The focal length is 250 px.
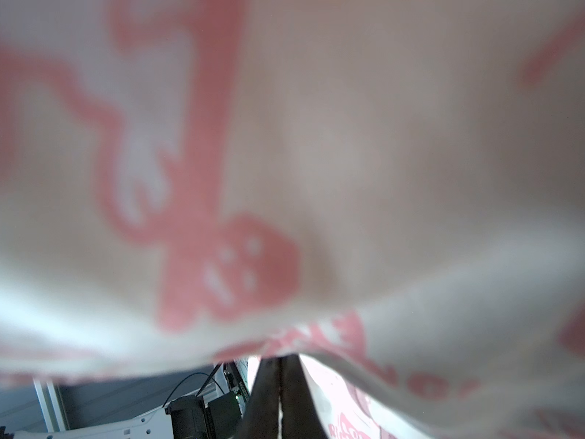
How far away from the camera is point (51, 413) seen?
59.8cm

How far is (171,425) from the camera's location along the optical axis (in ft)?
1.296

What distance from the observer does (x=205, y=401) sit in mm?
462

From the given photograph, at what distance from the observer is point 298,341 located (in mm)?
100

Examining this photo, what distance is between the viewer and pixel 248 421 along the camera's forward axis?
0.208ft

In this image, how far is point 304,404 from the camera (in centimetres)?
6.9

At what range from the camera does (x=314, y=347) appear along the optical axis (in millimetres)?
99

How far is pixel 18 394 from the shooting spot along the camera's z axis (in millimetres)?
578
